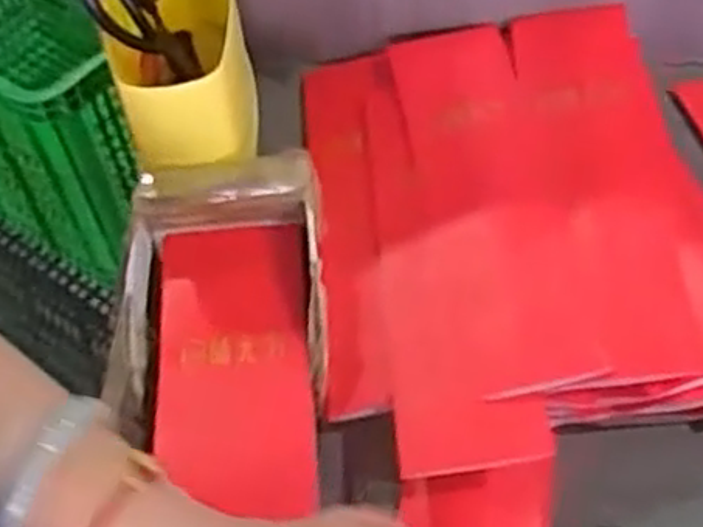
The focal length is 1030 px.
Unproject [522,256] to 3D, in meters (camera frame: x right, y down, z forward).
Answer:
(0.094, -0.004, 0.559)

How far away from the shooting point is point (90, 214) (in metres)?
1.217

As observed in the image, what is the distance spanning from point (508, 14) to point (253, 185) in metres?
0.221

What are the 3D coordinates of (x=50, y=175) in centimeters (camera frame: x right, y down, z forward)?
(-34.2, -10.0, 119.3)

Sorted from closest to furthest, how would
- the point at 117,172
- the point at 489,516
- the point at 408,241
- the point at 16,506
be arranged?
the point at 16,506, the point at 489,516, the point at 408,241, the point at 117,172

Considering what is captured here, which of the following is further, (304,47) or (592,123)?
(304,47)

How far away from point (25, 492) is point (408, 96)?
350 mm

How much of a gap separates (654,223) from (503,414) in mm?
146

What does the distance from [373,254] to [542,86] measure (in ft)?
0.503

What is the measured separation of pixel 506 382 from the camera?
51.2 centimetres

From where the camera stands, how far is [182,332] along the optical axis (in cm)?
55.4

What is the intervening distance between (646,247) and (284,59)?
305mm

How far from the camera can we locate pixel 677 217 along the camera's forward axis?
567 millimetres

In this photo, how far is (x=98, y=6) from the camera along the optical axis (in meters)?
0.567

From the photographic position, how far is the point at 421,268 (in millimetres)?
566

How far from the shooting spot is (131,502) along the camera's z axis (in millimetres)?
395

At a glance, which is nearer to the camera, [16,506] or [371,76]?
[16,506]

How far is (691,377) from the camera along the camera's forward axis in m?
0.505

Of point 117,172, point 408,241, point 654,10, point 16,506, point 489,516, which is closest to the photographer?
point 16,506

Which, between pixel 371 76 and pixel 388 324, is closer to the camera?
pixel 388 324

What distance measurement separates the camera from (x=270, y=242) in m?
0.591

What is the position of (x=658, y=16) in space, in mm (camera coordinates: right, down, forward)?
(204, -165, 667)

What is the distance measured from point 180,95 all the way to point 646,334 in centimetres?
27.2
